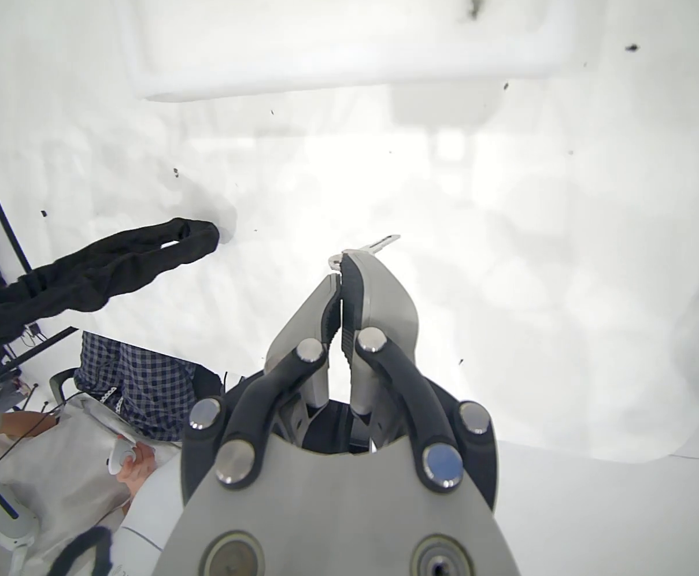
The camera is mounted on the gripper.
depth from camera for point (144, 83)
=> 19.8 cm
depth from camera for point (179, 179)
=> 28.0 cm
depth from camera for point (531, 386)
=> 26.1 cm
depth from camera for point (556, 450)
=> 28.7 cm
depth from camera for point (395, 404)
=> 7.3 cm
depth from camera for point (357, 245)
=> 25.1 cm
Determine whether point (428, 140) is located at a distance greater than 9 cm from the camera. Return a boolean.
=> true
